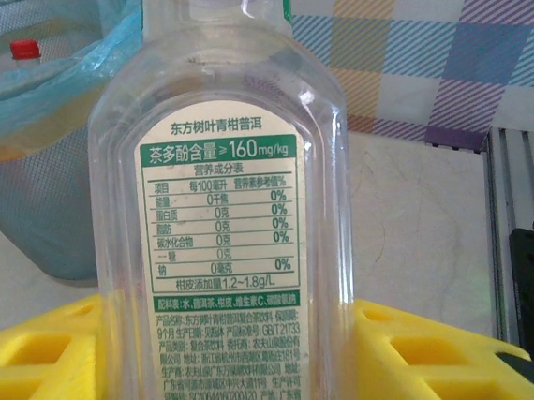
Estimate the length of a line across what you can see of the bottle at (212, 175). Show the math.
Real size ≈ 5.1 cm
Endpoints: (91, 179), (347, 172)
Apparent size = sqrt((347 - 91)^2 + (179 - 172)^2) = 256 px
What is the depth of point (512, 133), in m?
0.569
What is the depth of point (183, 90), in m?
0.069
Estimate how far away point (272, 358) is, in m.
0.066
